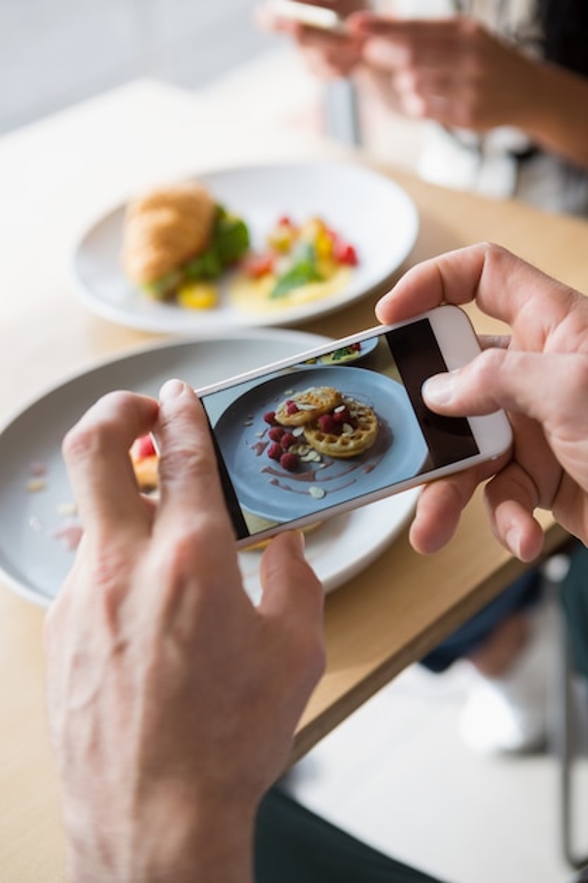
In the comparison between the white plate located at 260,210 and the spot at 487,586, the closer to the camera is the spot at 487,586.
Measured from the camera, the spot at 147,626 is 65.7 cm away.
Seen from the camera, of the spot at 105,158 and the spot at 286,687 the further one is the spot at 105,158.
The estimated distance from the white plate located at 260,210 to the spot at 147,626 is 63.1 cm.
